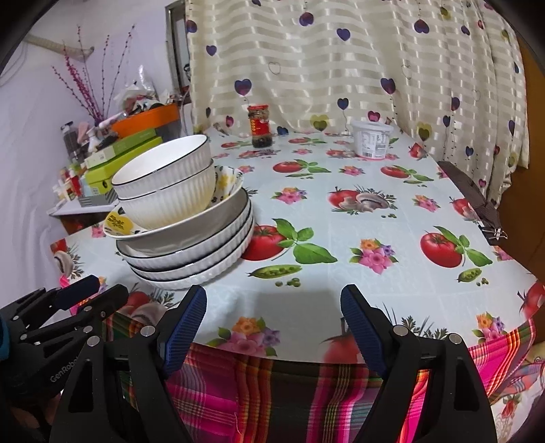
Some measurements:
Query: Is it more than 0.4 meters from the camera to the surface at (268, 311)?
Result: no
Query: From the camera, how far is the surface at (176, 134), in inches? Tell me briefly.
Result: From the lens, the surface at (176, 134) is about 30.7 inches away.
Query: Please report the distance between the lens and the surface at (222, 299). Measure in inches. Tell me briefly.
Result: From where the picture was taken, the surface at (222, 299) is about 7.9 inches away.
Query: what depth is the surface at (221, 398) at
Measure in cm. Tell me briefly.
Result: The surface at (221, 398) lies at roughly 14.5 centimeters from the camera.
